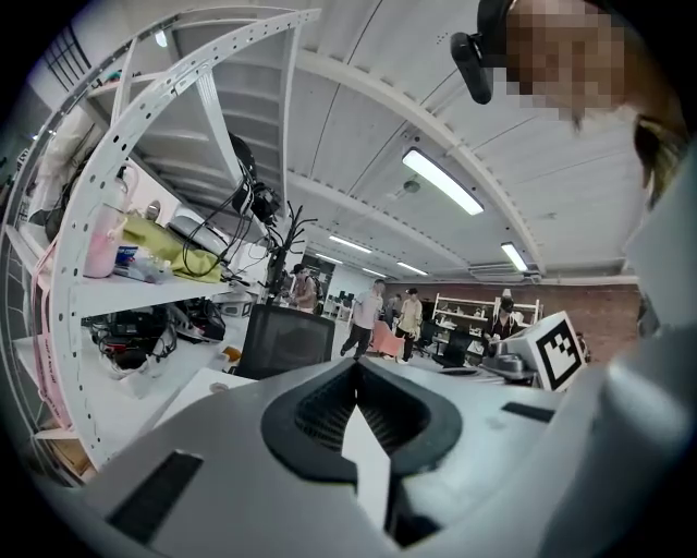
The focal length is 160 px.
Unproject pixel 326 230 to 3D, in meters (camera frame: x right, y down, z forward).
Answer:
(-0.731, -1.325, 4.550)

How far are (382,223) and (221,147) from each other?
123.53 inches

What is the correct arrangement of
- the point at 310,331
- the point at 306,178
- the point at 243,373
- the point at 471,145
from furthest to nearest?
the point at 306,178 → the point at 471,145 → the point at 310,331 → the point at 243,373

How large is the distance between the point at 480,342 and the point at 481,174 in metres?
3.778

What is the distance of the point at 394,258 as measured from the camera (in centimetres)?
468.4

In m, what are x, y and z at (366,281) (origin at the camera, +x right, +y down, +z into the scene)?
(0.468, 0.148, 5.304)

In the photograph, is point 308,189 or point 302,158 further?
point 308,189

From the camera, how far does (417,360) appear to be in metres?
3.587

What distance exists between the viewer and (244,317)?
1521mm

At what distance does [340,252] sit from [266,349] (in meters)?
4.239

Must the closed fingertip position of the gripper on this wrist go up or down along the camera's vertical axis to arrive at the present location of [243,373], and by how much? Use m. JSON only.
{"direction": "down", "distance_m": 0.403}

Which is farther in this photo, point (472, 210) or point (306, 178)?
point (306, 178)

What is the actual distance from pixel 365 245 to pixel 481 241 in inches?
114.23

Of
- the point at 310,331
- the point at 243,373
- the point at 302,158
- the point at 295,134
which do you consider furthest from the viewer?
the point at 302,158

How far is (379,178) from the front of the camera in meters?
2.207

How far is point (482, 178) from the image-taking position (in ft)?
4.439

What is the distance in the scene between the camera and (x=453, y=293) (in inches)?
181.18

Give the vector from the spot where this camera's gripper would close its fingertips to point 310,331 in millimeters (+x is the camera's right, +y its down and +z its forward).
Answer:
(-242, 258, 789)

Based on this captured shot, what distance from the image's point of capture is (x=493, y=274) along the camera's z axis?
340.1 cm

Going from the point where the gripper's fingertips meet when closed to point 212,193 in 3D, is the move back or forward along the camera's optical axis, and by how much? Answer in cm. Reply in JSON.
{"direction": "forward", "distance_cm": 53.8}

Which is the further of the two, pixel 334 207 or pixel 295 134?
pixel 334 207

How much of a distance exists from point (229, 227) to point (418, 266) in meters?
4.695

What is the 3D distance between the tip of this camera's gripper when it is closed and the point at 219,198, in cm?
106.6

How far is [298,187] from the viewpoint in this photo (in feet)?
8.737

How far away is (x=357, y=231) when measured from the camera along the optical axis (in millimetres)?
4219

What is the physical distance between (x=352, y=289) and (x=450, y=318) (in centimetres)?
309.2

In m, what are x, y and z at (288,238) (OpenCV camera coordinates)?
(-0.507, -0.310, 1.243)
